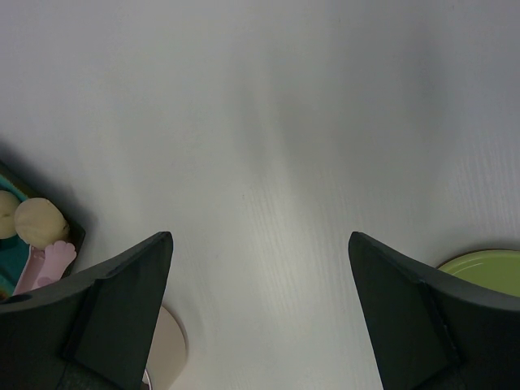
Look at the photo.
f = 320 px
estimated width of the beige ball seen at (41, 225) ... 0.05 meters
